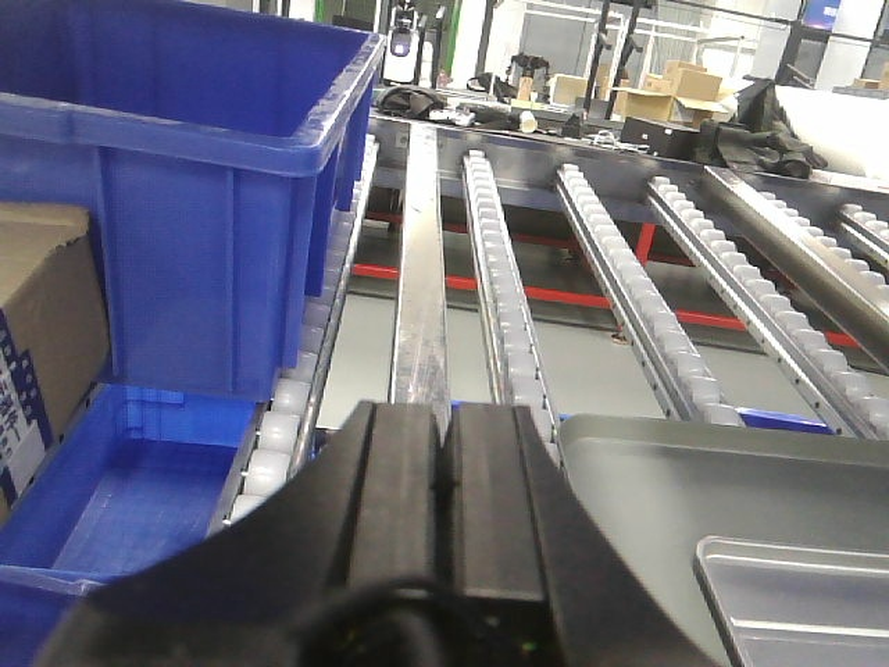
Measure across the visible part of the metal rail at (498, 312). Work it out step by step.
Physical size: about 4.5 cm
Opposite edges: (482, 317), (527, 305)
Size in the image = sqrt((527 - 482)^2 + (317 - 305)^2) = 47 px
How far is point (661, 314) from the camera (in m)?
0.664
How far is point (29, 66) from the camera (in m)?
0.672
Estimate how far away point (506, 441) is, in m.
0.105
